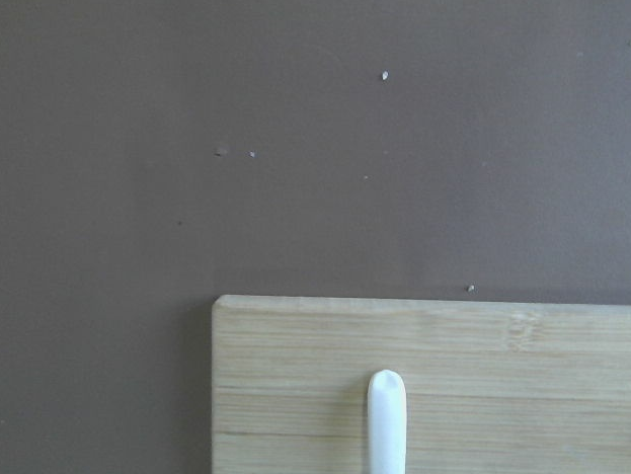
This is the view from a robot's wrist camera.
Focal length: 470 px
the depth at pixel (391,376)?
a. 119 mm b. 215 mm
b. 215 mm

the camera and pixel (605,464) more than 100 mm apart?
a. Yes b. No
a. Yes

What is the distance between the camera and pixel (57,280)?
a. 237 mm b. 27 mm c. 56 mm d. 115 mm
a. 237 mm

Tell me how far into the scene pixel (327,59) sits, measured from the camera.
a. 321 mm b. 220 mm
b. 220 mm

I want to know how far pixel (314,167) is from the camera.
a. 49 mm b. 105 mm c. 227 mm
c. 227 mm

